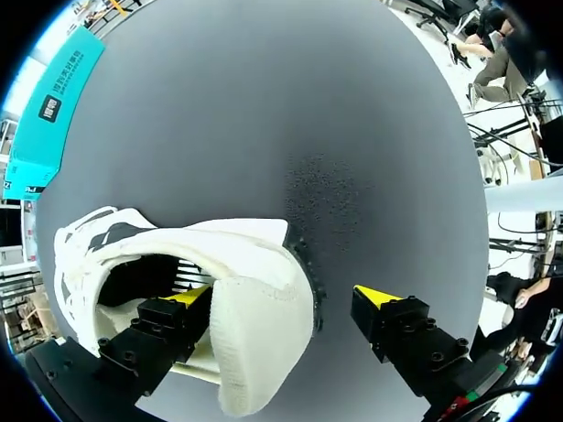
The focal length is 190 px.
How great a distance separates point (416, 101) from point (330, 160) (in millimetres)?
144

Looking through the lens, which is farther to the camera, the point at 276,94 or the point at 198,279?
the point at 276,94

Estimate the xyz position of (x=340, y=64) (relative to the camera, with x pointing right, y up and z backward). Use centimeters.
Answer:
(6.4, 16.3, -16.2)

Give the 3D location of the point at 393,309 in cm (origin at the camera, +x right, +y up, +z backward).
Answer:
(4.7, -4.2, -6.4)

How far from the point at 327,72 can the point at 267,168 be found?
4.95 inches

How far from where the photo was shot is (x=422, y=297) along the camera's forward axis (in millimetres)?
146

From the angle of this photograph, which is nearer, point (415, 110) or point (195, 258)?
point (195, 258)

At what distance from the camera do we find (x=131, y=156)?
0.17m

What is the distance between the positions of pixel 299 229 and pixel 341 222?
0.116ft

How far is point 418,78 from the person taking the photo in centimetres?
15.8

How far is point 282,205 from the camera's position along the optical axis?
15.7cm

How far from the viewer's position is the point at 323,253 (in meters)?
0.15

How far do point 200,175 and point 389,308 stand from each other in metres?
0.17

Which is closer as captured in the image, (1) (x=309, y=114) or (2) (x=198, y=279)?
(2) (x=198, y=279)

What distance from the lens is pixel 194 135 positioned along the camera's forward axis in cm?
16.3

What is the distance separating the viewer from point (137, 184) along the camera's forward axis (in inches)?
6.44

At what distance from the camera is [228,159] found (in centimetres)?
16.0
